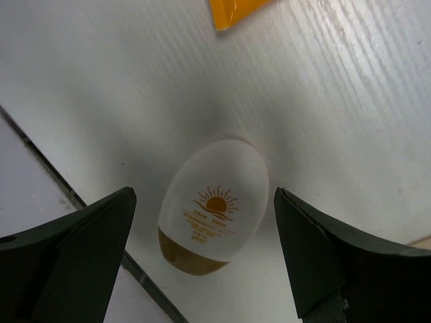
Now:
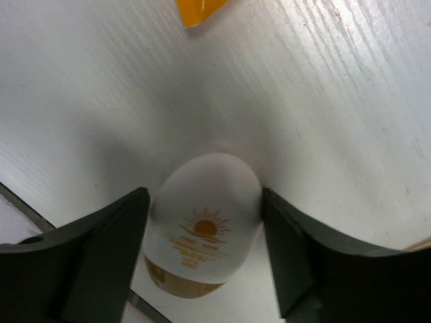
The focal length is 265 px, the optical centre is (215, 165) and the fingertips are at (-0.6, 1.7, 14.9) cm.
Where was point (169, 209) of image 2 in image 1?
[186, 185]
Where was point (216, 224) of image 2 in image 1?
[226, 202]
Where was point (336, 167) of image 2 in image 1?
[336, 162]
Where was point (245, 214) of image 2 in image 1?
[252, 196]
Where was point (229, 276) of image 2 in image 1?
[234, 255]
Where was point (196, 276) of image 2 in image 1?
[204, 251]
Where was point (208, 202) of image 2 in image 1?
[220, 181]
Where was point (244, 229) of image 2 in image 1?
[250, 209]
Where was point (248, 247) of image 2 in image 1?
[252, 226]
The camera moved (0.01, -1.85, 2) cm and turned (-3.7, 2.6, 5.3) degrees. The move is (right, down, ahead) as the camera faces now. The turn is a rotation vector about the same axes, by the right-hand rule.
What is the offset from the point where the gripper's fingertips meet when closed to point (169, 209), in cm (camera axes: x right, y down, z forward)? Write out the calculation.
Same point in image 1: (186, 185)
Lens distortion: small
Without the rotation = (186, 185) rotated by (3.7, -2.6, -5.3) degrees = (175, 171)
Disparity in y = 171 − 209 = -38 px
Pixels from centre = 171 − 165 = 6 px
Depth = (focal length × move down − pixels from centre × move ahead) / disparity = (265 × (-1.85) − 6 × 2) / (-38) = (-490.25 − 12) / (-38) = -502.25 / (-38) = 13.2 cm
Right of the camera = (x − centre x) × depth / focal length = (169 − 215) × 13.2 / 265 = -2.3 cm
Down from the camera = (y − centre y) × depth / focal length = (209 − 165) × 13.2 / 265 = 2.2 cm
Offset = (right, down, depth) − fingertips = (-2.3, 2.2, 13.2) − (-0.6, 1.7, 14.9) = (-1.7, 0.5, -1.7) cm
Would closing now pinch that exact spot? yes
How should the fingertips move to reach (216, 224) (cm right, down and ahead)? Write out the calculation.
Same point in image 1: (226, 202)
Lens distortion: small
Without the rotation = (226, 202) rotated by (3.7, -2.6, -5.3) degrees = (217, 184)
Disparity in y = 184 − 224 = -40 px
Pixels from centre = 184 − 165 = 19 px
Depth = (focal length × move down − pixels from centre × move ahead) / disparity = (265 × (-1.85) − 19 × 2) / (-40) = (-490.25 − 38) / (-40) = -528.25 / (-40) = 13.2 cm
Right of the camera = (x − centre x) × depth / focal length = (216 − 215) × 13.2 / 265 = 0.0 cm
Down from the camera = (y − centre y) × depth / focal length = (224 − 165) × 13.2 / 265 = 2.9 cm
Offset = (right, down, depth) − fingertips = (0.0, 2.9, 13.2) − (-0.6, 1.7, 14.9) = (0.6, 1.2, -1.7) cm
Would closing now pinch that exact spot? yes
